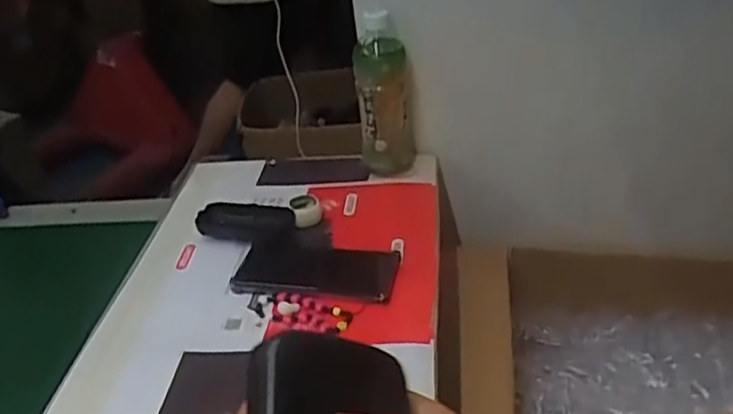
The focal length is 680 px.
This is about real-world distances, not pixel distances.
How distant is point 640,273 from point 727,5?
0.366 m

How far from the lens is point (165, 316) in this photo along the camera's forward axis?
68.6 centimetres

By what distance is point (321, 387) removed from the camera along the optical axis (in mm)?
198

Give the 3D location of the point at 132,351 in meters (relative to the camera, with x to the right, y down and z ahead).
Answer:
(-0.229, 0.141, 0.671)

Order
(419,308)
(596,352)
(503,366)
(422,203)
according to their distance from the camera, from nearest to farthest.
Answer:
1. (419,308)
2. (422,203)
3. (596,352)
4. (503,366)

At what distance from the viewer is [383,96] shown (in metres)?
0.791

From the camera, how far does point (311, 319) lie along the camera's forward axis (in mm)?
647

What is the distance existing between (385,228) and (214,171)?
0.874ft

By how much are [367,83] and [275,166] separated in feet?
0.620

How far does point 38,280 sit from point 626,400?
2.429 feet

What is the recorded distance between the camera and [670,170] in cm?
86.6

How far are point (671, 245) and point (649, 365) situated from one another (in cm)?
24.3

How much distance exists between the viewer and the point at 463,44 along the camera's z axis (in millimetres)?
530

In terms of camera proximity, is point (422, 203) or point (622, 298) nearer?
point (422, 203)

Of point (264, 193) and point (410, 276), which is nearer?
point (410, 276)

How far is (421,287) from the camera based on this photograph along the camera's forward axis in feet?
2.283

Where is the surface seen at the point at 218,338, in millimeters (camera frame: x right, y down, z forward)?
(-142, 126, 654)

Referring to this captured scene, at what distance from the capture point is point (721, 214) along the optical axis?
97.2cm

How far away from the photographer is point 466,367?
1038 millimetres

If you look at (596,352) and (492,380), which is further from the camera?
(492,380)

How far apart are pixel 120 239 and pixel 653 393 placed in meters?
0.704

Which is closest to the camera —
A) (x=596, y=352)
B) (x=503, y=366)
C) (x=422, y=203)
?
(x=422, y=203)

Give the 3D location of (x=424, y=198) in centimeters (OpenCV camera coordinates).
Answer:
(6.8, -1.0, 79.5)
